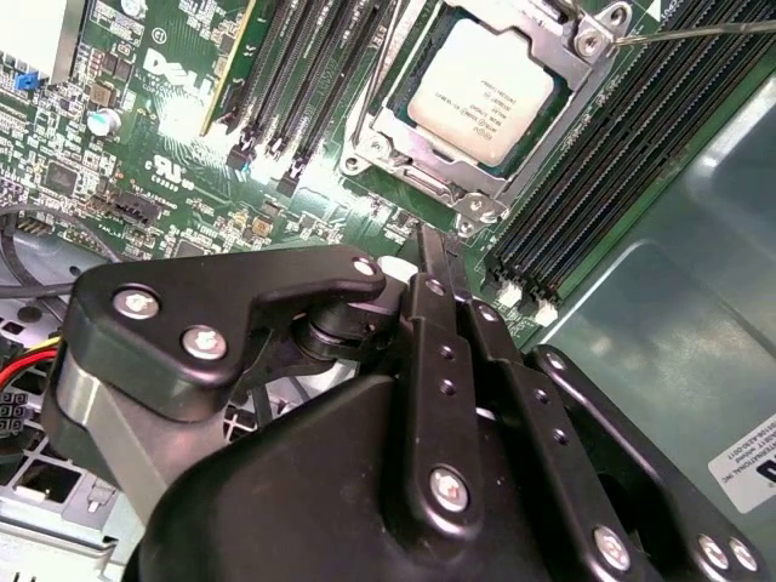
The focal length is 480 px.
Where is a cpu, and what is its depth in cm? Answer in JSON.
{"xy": [485, 91], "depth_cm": 17.3}
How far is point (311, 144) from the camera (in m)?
0.189
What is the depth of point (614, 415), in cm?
10.7
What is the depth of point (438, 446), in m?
0.070
